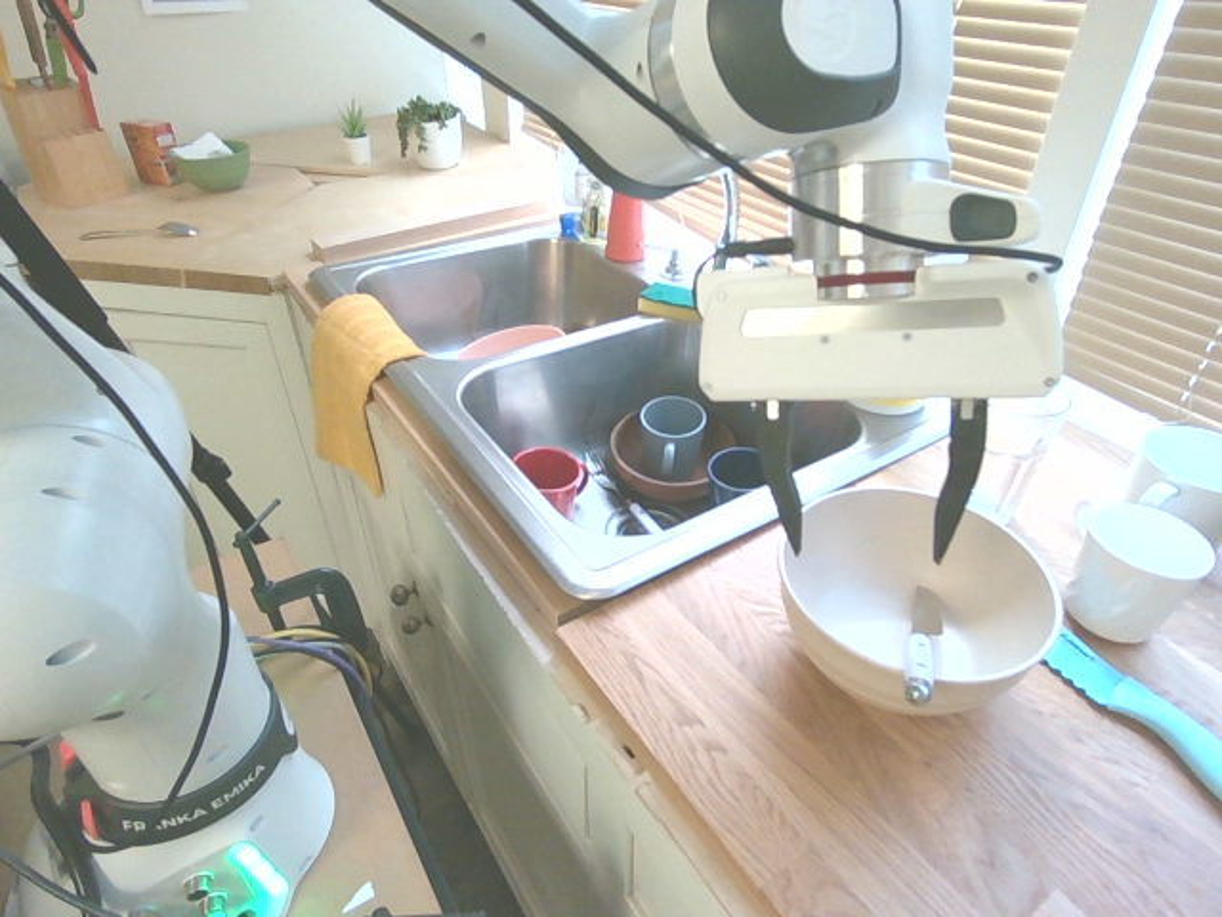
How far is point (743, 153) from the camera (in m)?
0.378
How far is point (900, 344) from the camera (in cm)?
42.1
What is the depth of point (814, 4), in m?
0.326
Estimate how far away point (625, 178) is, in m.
0.447
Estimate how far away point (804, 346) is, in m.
0.443
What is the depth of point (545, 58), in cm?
40.0
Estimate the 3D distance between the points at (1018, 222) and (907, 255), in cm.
5.4
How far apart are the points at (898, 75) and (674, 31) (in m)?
0.110
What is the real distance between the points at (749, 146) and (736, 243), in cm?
9.8
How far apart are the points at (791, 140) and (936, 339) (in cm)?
13.6
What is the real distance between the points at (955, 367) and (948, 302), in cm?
3.5
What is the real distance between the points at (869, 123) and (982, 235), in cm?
8.0
